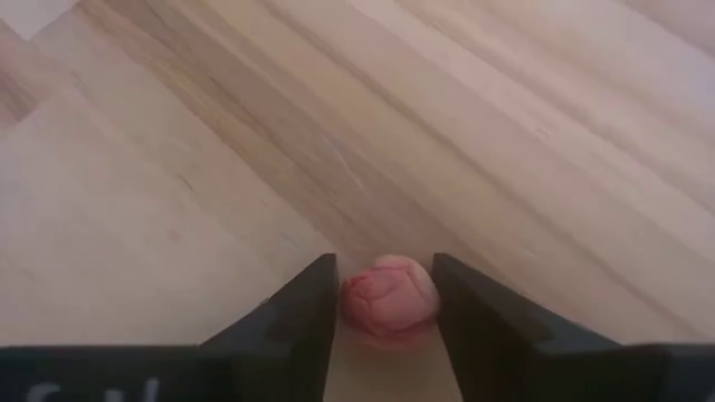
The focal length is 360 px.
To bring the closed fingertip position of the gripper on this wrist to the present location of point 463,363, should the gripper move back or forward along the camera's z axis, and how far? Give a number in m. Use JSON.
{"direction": "back", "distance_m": 0.026}

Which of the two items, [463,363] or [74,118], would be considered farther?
[74,118]

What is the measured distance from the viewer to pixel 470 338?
0.079m

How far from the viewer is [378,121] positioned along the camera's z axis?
0.124m

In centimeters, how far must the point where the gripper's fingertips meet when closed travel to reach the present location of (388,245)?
0.6

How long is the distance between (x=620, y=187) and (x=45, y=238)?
0.186 m

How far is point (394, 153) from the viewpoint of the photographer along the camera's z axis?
121mm

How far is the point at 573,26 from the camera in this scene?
0.135 metres

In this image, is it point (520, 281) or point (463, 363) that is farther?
point (520, 281)

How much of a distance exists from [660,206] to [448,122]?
0.242 ft

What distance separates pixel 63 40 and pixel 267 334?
14.3cm

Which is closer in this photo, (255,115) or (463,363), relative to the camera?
(463,363)

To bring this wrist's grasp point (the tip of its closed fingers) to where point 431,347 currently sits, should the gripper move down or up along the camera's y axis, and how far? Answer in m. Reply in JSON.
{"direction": "down", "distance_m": 0.024}

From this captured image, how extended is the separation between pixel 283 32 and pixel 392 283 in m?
0.099

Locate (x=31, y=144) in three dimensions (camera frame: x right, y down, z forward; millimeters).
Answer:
(-109, -20, 121)

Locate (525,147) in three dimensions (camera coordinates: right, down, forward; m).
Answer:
(0.058, -0.019, 0.122)

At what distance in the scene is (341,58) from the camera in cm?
13.0

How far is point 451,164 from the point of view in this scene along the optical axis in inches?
4.72

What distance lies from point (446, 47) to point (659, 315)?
111 mm

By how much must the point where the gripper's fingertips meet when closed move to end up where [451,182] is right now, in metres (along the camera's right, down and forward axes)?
(0.021, -0.025, 0.009)

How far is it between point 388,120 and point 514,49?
0.055m

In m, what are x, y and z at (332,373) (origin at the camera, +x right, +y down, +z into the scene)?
(-0.006, 0.049, 0.103)

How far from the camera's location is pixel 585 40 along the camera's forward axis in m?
0.133

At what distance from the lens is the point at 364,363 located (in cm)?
10.3

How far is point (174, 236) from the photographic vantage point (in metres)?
0.113
